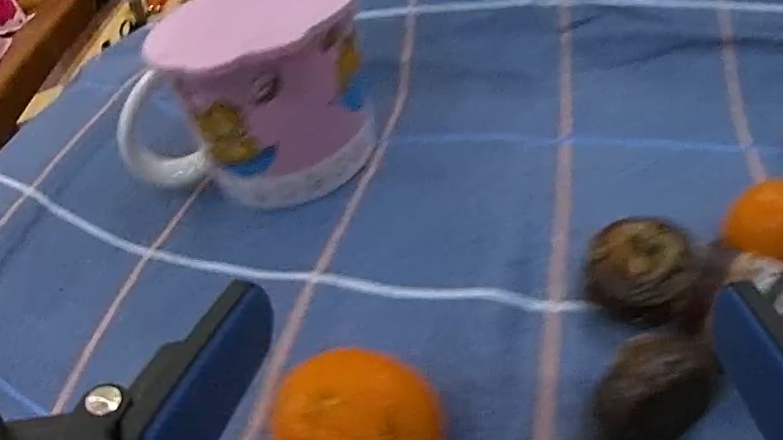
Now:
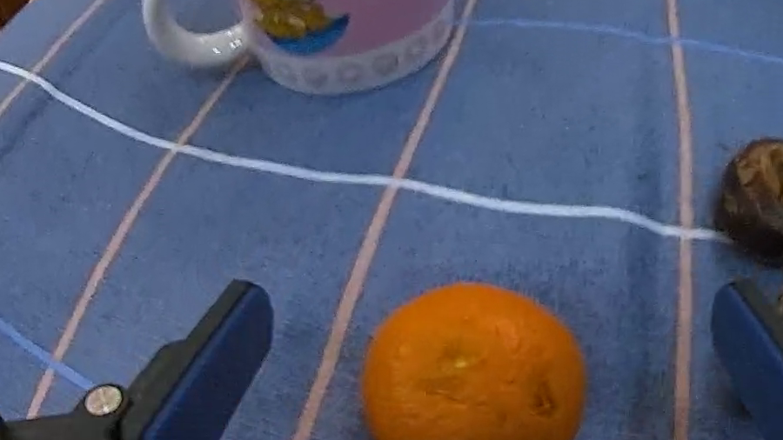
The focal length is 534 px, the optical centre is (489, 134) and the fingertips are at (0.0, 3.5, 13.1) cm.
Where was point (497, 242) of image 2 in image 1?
[392, 321]
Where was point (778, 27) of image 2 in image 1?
[667, 112]
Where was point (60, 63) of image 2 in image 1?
[53, 181]
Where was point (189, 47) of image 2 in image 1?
[158, 170]
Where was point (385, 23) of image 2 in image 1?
[309, 148]
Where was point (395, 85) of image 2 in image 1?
[323, 198]
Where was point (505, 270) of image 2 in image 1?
[396, 342]
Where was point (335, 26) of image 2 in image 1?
[267, 153]
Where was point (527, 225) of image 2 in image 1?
[417, 307]
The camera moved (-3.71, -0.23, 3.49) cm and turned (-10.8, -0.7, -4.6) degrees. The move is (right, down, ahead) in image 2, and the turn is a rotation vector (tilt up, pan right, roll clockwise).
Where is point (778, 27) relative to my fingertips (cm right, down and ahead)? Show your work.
In image 1: (667, 112)
Lens distortion: too large to triangulate
Depth by eye ≈ 21.4 cm
Right of the camera ≈ 13.2 cm
Down from the camera ≈ -4.9 cm
From the fingertips = (right, down, depth) - fingertips = (13.2, -4.9, 21.4) - (0.0, 3.5, 13.1) = (13.2, -8.4, 8.3) cm
Between the fingers? no
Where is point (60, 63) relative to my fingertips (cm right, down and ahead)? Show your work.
In image 1: (53, 181)
Lens distortion: too large to triangulate
Depth by eye ≈ 17.7 cm
Right of the camera ≈ -18.9 cm
Down from the camera ≈ -3.1 cm
From the fingertips = (right, down, depth) - fingertips = (-18.9, -3.1, 17.7) - (0.0, 3.5, 13.1) = (-18.9, -6.6, 4.6) cm
Between the fingers? no
